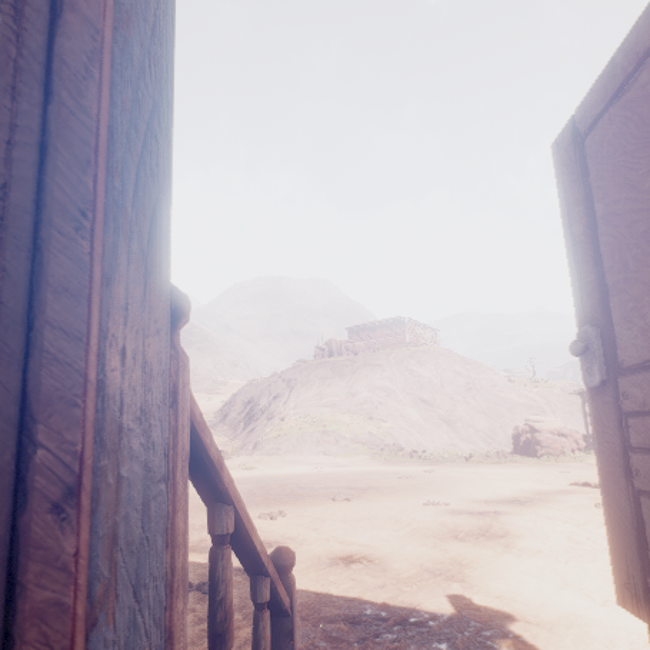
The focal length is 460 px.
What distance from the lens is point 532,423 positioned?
24.8 metres

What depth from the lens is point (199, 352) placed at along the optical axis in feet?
215

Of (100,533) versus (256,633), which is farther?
(256,633)

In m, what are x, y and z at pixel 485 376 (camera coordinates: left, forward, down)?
(-12.27, 35.96, 4.14)

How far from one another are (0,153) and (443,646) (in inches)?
171

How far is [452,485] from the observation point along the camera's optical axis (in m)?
13.7

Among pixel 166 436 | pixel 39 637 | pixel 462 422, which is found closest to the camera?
pixel 39 637

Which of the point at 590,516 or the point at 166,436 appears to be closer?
the point at 166,436

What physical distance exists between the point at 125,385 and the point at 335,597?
4.88 m

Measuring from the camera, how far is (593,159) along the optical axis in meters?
2.09

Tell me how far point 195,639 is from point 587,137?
4484mm

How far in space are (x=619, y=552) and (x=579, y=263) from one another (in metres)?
1.28

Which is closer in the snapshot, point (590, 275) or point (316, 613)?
point (590, 275)

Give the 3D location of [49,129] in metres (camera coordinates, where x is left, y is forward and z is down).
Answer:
(0.34, 0.56, -0.24)

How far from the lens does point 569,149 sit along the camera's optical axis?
7.56 ft

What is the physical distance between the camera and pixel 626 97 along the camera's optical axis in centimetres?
185

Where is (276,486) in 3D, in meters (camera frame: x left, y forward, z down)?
(1.60, 14.41, 5.26)

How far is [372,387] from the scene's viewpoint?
33.6 m

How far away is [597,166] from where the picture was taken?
2057 millimetres

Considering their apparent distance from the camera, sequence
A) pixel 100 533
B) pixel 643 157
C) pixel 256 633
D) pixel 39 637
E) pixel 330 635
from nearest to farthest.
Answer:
pixel 39 637 → pixel 100 533 → pixel 256 633 → pixel 643 157 → pixel 330 635

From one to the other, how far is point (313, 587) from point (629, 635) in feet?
9.57

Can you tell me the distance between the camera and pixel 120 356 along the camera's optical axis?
0.63 metres

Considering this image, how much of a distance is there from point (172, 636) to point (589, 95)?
2.48 metres
